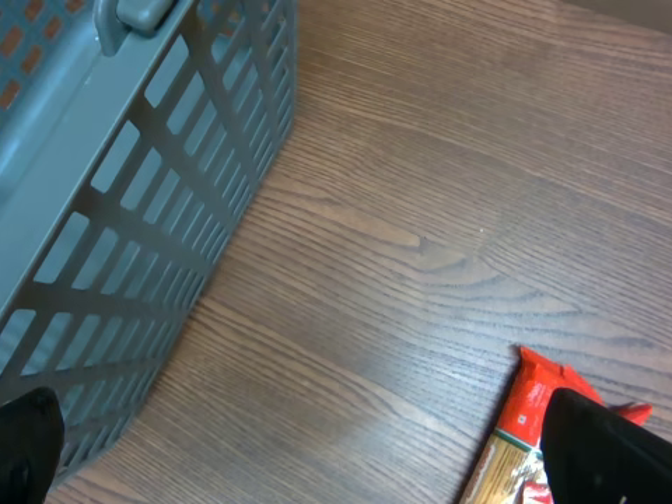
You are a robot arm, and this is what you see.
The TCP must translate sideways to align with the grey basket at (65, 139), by 5.9 cm to the left.
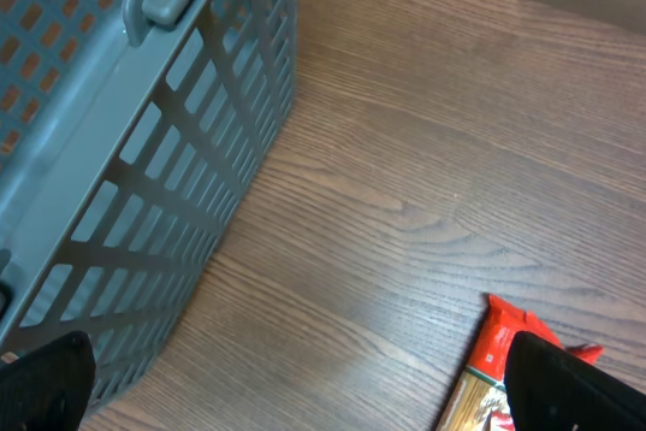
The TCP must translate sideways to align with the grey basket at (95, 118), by 5.9 cm to the left.
